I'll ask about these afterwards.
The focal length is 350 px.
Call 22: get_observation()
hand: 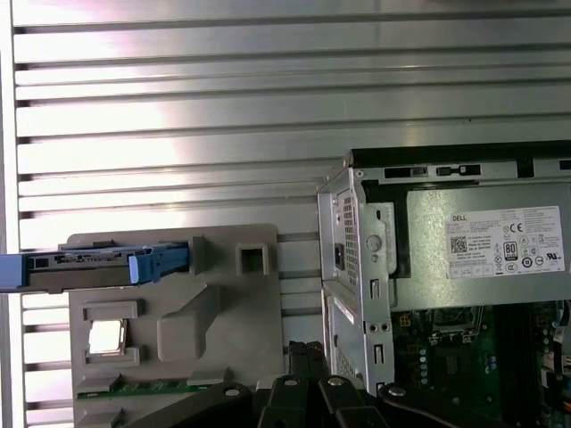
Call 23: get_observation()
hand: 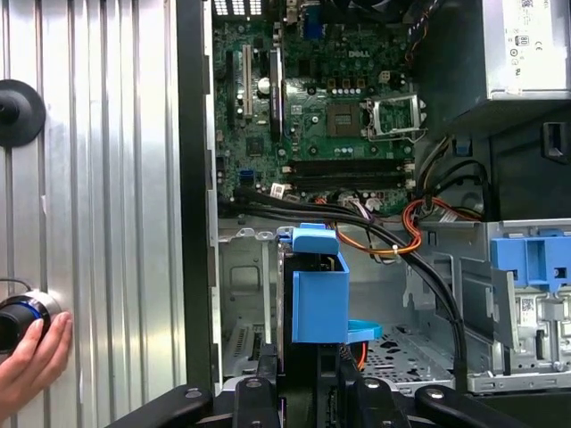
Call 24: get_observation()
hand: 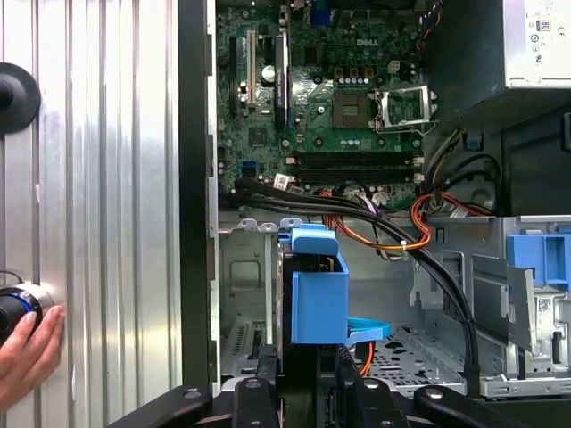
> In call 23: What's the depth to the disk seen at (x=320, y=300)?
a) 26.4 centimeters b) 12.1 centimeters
b) 12.1 centimeters
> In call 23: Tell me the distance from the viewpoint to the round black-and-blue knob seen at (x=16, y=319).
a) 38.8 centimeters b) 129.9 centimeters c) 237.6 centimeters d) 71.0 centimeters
a) 38.8 centimeters
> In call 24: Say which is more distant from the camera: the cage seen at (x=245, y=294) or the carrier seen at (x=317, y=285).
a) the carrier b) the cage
b) the cage
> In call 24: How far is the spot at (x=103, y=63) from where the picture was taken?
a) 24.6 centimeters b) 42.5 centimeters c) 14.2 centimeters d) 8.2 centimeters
b) 42.5 centimeters
